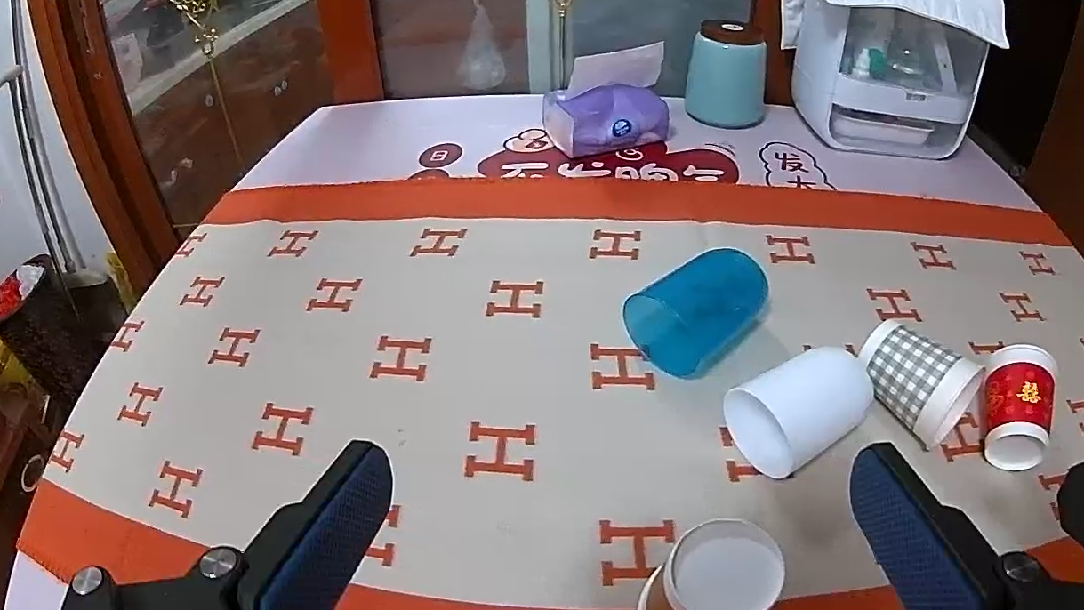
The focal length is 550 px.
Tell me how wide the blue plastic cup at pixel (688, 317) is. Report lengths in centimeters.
roughly 7.2 centimeters
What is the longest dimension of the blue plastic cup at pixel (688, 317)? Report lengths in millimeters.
roughly 113 millimeters
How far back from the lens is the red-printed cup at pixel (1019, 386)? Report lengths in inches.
roughly 12.6 inches
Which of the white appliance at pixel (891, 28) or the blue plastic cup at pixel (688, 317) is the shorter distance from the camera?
the blue plastic cup
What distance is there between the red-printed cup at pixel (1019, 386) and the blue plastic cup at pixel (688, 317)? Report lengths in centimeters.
roughly 25.9 centimeters
